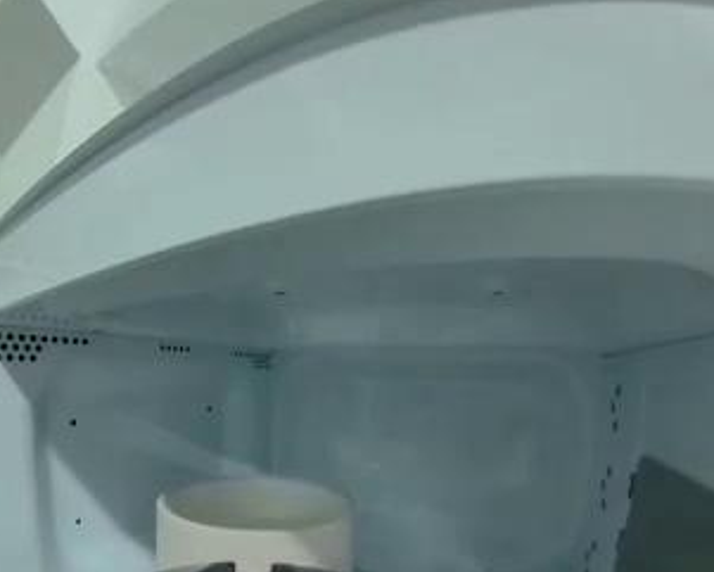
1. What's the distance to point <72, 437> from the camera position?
5.6in
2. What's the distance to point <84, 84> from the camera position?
19.1in
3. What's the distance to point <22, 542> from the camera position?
3.8in
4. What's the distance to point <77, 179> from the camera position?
3.0in
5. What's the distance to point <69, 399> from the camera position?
5.7in
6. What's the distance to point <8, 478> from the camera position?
4.0in
